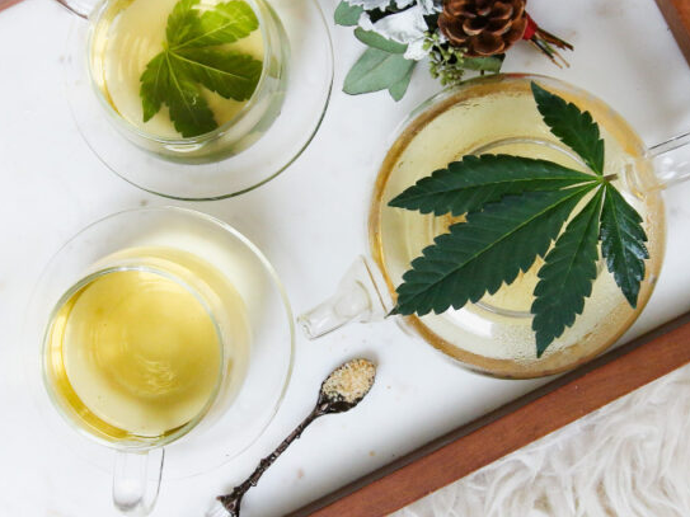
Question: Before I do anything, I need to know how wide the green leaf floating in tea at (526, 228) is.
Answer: 0.11 metres.

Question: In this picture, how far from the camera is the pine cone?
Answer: 0.56 metres.

